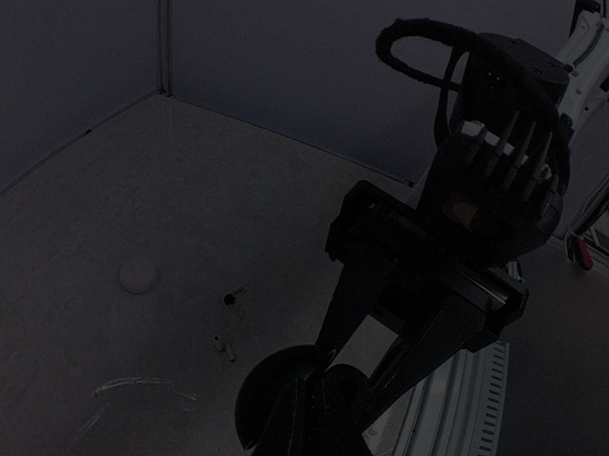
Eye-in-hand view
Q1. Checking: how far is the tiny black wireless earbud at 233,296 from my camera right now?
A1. 385 mm.

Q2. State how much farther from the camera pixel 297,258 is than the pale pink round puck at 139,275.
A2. 80 mm.

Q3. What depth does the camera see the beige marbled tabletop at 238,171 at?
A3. 550 mm.

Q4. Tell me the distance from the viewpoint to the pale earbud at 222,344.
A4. 343 mm.

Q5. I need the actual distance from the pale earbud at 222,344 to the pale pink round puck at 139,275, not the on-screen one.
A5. 129 mm.

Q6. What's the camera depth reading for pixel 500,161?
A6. 64 mm.

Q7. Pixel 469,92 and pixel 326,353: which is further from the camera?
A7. Pixel 469,92.

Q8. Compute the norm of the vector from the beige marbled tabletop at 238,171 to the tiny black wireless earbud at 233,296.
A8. 243 mm.

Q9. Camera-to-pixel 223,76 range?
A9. 705 mm.

